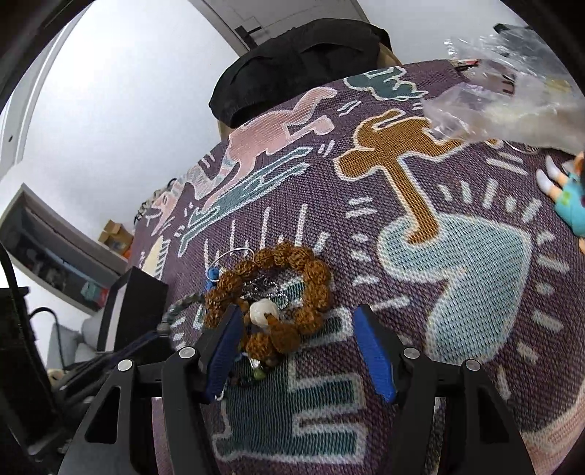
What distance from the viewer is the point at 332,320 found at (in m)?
0.14

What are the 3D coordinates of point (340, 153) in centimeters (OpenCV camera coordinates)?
(4.8, -10.7, 22.6)

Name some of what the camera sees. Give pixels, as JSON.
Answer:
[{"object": "brown bracelet", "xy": [280, 289]}]

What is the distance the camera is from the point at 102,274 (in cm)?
215.0

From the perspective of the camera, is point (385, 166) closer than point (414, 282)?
No

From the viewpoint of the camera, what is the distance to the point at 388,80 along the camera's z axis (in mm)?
252

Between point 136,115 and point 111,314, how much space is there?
1736mm

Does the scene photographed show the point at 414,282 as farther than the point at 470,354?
Yes

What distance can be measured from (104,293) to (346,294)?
13.116 feet

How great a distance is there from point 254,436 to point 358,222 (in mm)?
180

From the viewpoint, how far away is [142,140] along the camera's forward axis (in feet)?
4.39

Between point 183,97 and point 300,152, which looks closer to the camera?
point 300,152

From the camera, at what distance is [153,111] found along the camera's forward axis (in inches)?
46.64

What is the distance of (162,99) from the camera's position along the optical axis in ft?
3.73

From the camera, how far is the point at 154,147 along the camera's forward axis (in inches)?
55.71

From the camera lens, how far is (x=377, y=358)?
7.9cm

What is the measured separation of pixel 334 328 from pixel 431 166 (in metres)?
0.15

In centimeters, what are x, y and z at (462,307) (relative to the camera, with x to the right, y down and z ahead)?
(9.5, 3.2, 10.0)
